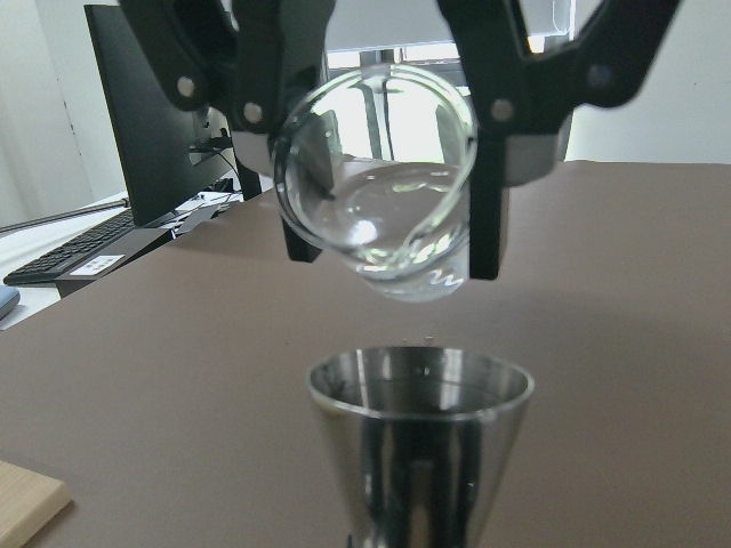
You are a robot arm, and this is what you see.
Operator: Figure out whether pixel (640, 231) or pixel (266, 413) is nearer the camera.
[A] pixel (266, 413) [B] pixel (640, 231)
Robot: [A] pixel (266, 413)
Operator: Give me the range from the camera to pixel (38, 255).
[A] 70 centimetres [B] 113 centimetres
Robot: [B] 113 centimetres
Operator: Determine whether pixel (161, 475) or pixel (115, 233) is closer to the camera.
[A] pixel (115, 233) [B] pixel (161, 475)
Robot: [B] pixel (161, 475)
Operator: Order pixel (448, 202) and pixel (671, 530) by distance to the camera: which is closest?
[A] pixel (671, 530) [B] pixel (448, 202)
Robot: [B] pixel (448, 202)
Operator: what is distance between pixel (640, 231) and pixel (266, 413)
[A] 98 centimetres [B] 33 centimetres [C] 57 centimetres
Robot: [C] 57 centimetres
